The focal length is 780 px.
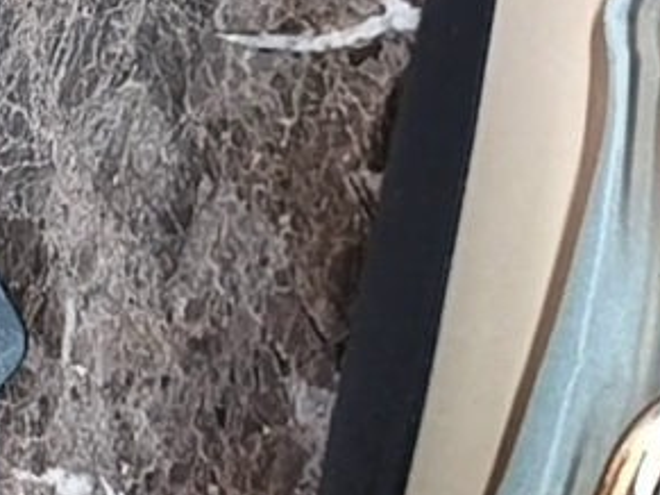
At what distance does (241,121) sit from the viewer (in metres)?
0.19

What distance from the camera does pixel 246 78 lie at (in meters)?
0.19

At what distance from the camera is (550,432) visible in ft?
0.43

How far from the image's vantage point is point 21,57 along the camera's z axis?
220mm

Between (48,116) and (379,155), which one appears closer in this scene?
(379,155)

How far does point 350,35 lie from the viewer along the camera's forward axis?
0.18 m

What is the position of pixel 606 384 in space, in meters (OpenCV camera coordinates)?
(0.049, 0.025, 0.131)

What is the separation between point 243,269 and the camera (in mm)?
181

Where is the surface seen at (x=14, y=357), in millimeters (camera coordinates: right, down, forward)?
(-84, 31, 198)

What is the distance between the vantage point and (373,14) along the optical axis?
0.18m

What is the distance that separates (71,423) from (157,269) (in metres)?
0.05

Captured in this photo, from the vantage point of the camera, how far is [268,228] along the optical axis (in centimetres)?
18.0

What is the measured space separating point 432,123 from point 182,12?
0.418ft

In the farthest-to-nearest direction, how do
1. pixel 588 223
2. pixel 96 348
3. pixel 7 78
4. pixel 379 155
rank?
pixel 7 78, pixel 96 348, pixel 379 155, pixel 588 223

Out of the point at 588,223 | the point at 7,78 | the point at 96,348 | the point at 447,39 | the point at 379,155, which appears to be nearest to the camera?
the point at 447,39

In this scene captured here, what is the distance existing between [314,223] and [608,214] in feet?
0.23

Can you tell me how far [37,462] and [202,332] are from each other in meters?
0.07

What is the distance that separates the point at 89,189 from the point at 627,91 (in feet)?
0.45

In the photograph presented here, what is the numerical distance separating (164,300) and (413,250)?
0.11 metres

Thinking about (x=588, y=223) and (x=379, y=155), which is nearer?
(x=588, y=223)

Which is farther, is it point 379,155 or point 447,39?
point 379,155

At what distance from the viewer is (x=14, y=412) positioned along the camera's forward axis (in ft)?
0.67

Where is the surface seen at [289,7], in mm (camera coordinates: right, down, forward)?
(-10, -59, 186)
